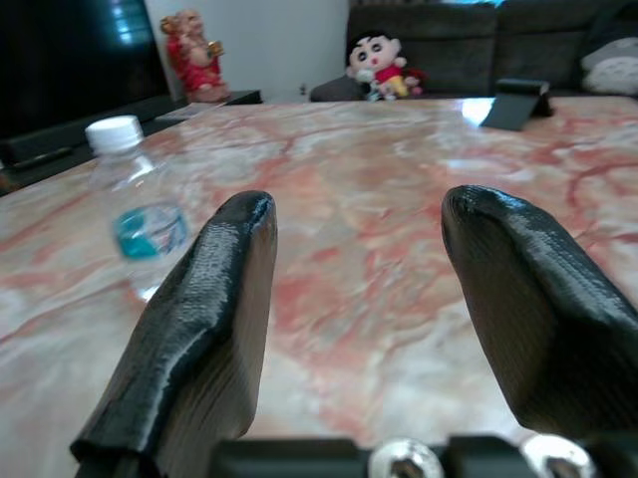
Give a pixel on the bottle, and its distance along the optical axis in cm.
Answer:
[140,210], 28.4 cm

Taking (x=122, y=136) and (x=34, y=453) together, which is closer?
(x=34, y=453)

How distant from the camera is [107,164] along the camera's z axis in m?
0.268

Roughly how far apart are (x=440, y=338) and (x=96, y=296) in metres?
0.272

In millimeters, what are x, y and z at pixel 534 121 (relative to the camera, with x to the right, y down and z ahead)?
(337, -173, 628)

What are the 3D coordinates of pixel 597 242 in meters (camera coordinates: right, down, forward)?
(0.227, 0.008, 0.328)

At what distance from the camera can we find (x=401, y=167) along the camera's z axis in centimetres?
51.3

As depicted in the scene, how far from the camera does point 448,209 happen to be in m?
0.096

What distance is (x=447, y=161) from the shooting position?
0.514m

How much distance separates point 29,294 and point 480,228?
1.290 ft

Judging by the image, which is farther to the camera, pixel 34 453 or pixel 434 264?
pixel 434 264

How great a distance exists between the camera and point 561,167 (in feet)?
1.524

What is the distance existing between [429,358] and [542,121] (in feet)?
1.756

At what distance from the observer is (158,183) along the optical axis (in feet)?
0.948

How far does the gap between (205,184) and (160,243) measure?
25.1cm

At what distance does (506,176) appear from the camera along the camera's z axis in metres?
0.457

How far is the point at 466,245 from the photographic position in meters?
0.086

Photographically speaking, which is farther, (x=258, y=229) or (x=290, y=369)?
(x=290, y=369)
